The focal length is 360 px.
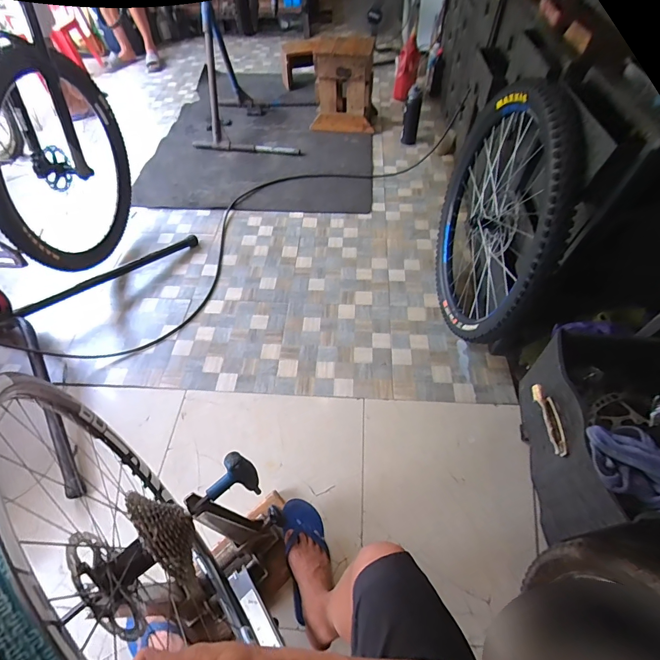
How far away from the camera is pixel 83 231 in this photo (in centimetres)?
149.6

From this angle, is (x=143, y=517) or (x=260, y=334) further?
(x=260, y=334)

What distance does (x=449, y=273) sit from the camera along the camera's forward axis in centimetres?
142.7

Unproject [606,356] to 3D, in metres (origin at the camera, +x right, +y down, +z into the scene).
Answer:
(0.506, 0.048, 0.664)

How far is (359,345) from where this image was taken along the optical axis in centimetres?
131.1

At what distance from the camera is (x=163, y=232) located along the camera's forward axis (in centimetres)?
167.6

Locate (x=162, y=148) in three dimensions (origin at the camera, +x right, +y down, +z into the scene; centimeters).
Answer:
(-95.3, -103.4, 207.2)

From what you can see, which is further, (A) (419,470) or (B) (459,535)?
(A) (419,470)

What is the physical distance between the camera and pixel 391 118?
2.333 m

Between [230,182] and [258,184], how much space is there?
0.146 metres

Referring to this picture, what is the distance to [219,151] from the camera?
205.0 centimetres

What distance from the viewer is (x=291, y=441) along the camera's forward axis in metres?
1.103

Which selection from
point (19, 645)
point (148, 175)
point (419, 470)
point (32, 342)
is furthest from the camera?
point (148, 175)

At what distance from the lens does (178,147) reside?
2080 mm

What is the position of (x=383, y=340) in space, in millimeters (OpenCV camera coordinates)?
(194, 40, 1325)

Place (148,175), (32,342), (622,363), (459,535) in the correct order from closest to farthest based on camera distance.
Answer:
(622,363) < (459,535) < (32,342) < (148,175)

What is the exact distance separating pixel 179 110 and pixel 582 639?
9.697 ft

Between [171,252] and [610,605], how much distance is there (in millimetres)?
1718

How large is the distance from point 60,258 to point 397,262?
4.125 feet

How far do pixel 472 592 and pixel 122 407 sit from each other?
3.716ft

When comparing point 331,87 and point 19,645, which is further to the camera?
point 331,87

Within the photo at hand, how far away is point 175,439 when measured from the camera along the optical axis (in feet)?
3.682

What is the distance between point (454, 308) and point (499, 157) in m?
0.490
